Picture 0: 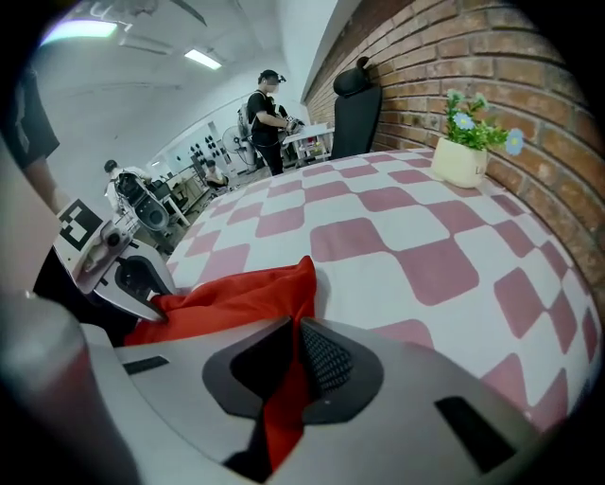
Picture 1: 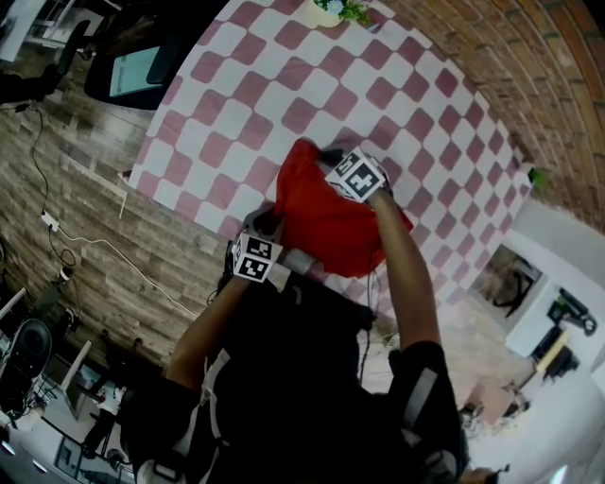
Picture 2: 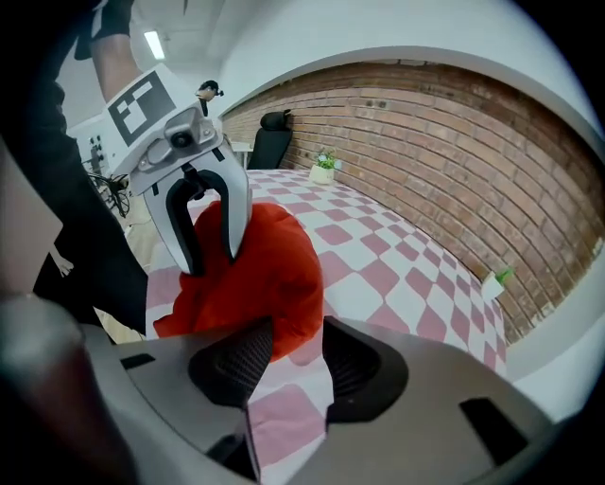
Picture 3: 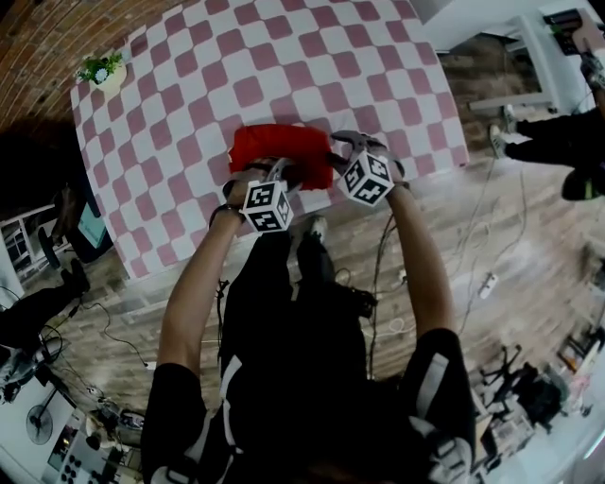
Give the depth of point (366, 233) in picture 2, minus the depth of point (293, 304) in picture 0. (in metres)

0.246 m

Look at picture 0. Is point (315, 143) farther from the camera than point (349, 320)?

Yes

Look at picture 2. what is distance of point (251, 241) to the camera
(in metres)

~0.130 m

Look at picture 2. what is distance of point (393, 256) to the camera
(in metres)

~0.305 m

